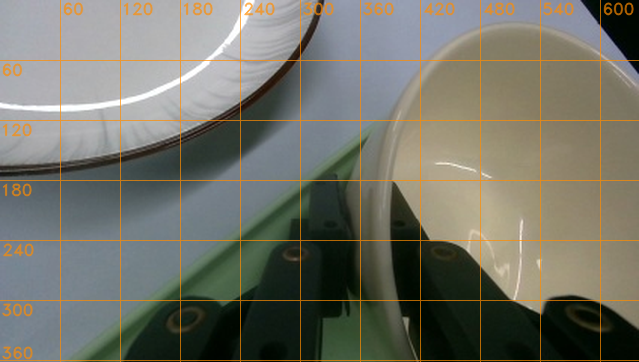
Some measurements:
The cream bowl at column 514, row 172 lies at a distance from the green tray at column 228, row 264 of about 4.4 inches.
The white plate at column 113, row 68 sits 4.3 inches from the camera.
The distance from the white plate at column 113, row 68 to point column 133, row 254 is 2.4 inches.
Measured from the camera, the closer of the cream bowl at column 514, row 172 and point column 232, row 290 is point column 232, row 290.
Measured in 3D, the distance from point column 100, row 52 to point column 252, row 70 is 2.0 inches.
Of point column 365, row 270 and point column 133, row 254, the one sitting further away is point column 133, row 254.
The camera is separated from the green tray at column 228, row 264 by 4.2 inches.
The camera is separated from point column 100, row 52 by 4.3 inches.
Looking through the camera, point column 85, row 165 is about 2.9 inches away.
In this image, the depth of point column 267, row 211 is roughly 4.3 inches.
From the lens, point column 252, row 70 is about 4.4 inches away.
